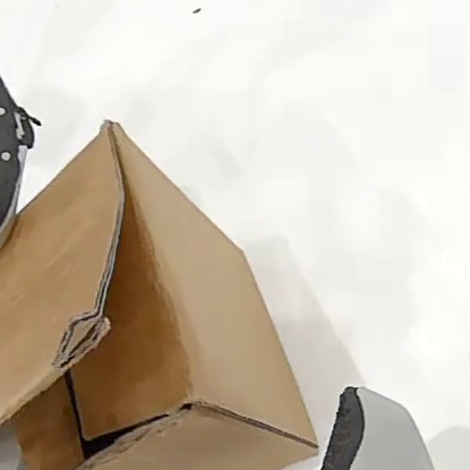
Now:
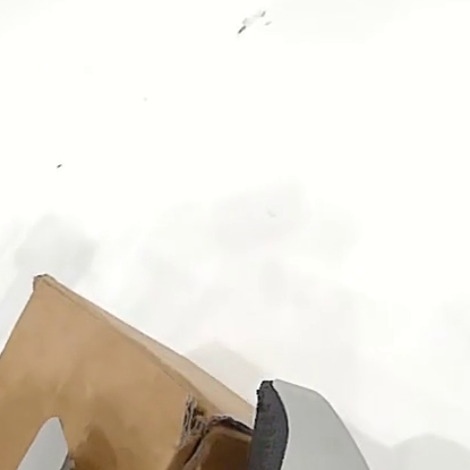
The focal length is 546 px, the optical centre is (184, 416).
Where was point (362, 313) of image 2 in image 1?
out of view
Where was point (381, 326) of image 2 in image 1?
out of view
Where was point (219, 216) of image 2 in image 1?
[414, 117]
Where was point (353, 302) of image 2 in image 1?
out of view
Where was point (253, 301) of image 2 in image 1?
[450, 237]
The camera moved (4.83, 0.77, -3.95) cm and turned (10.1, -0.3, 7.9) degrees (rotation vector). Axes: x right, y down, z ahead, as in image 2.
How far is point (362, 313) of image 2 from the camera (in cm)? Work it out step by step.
Same point in image 1: out of view, so can't triangulate
Estimated depth ≈ 18.0 cm
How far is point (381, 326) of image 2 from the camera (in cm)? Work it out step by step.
Same point in image 1: out of view, so can't triangulate
Estimated depth ≈ 17.5 cm
